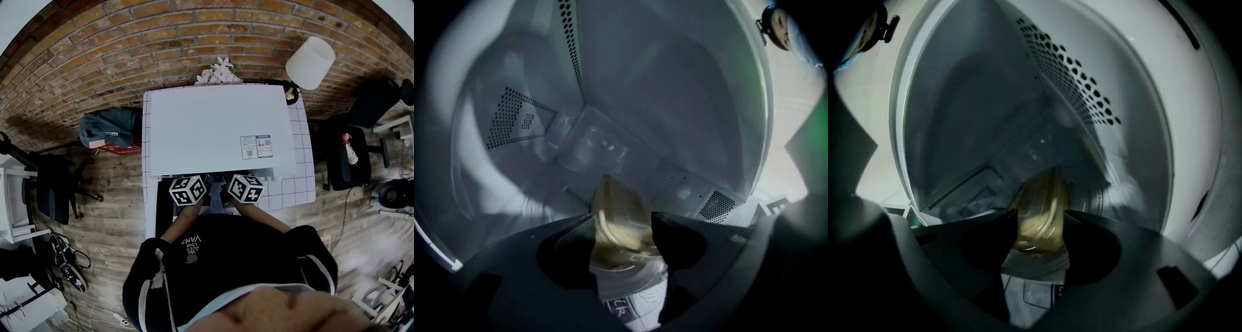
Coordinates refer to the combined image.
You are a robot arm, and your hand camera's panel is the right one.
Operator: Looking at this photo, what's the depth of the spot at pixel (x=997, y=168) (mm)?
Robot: 349 mm
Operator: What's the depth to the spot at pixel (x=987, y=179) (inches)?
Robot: 12.4 in
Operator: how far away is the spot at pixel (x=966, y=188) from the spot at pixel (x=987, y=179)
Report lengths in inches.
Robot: 3.3 in
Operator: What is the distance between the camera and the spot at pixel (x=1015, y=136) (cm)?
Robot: 28.6 cm
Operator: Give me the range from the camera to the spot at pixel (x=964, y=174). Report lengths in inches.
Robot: 8.8 in
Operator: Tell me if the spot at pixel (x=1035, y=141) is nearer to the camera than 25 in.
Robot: yep
